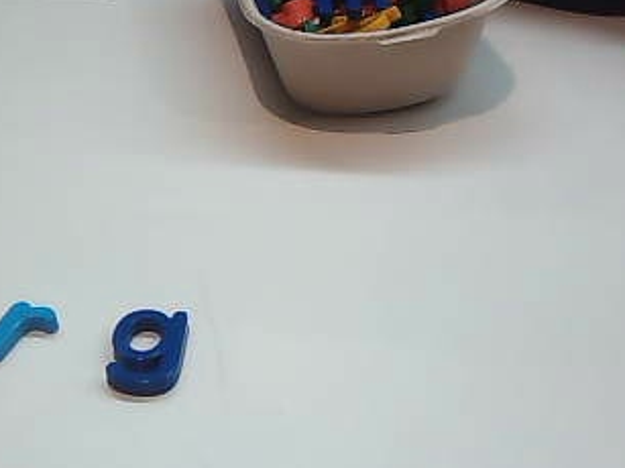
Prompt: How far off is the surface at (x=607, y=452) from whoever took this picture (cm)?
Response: Approximately 26.6 cm.

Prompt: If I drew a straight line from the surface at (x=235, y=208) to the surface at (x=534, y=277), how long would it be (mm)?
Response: Approximately 109 mm.

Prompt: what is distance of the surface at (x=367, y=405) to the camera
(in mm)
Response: Approximately 275 mm.

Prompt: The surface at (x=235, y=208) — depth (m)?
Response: Approximately 0.349 m.

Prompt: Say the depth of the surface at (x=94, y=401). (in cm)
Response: Approximately 27.0 cm.

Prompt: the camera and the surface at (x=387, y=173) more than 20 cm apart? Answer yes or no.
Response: Yes.

